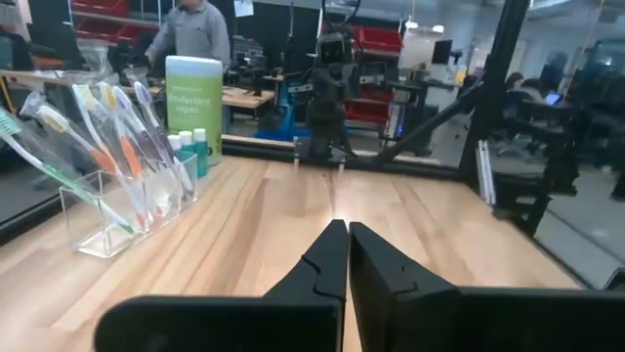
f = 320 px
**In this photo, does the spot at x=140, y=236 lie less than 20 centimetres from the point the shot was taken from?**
No.

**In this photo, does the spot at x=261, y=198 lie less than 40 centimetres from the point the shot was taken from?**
No.

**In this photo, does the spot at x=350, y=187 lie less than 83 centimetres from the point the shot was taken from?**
Yes.

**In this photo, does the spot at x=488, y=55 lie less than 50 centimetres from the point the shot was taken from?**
No.

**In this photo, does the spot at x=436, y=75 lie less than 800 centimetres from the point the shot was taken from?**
Yes.

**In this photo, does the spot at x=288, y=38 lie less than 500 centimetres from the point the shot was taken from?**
Yes.

